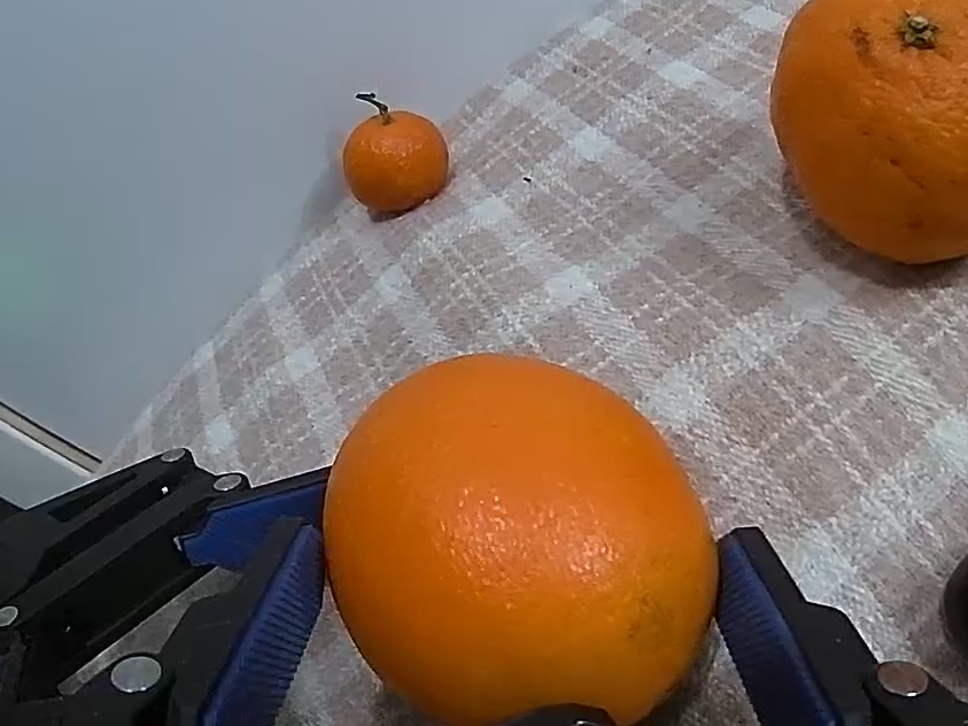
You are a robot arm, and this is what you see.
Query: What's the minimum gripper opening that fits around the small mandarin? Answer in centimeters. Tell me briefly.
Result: About 3.9 centimetres.
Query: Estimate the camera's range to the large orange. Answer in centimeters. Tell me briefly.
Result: 9.3 centimetres.
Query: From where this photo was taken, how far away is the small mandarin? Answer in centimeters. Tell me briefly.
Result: Somewhere near 22.7 centimetres.
